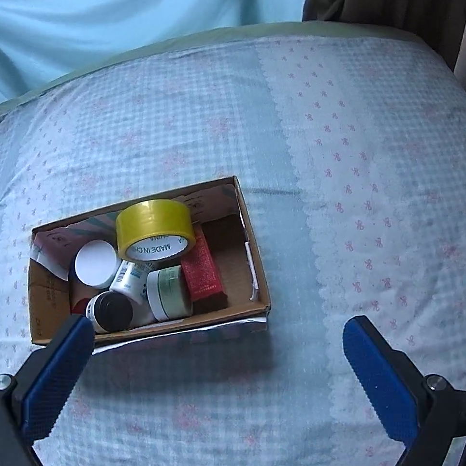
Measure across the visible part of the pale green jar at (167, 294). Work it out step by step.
True size ≈ 5.0 cm
Edges: (148, 299), (187, 290)
Apparent size = √((187 − 148)² + (299 − 290)²) = 40 px
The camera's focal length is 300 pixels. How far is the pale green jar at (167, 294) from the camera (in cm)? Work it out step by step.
Distance from the camera = focal length × true size ÷ apparent size = 300 × 5.0 ÷ 40 = 37.5 cm
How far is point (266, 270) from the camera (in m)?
0.402
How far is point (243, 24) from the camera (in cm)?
79.2
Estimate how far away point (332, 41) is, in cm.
53.5
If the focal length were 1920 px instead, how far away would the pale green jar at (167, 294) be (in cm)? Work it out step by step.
Distance from the camera = focal length × true size ÷ apparent size = 1920 × 5.0 ÷ 40 = 240.0 cm
